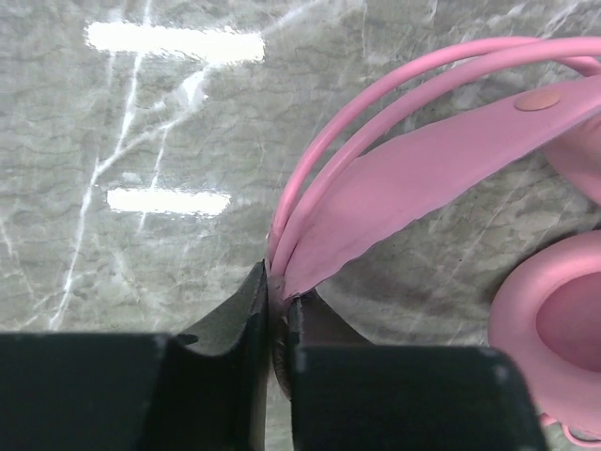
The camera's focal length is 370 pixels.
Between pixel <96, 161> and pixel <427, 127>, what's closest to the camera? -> That's pixel <427, 127>.
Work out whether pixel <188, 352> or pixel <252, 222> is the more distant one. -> Pixel <252, 222> is deeper.
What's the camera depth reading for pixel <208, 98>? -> I'd say 18.1 cm.
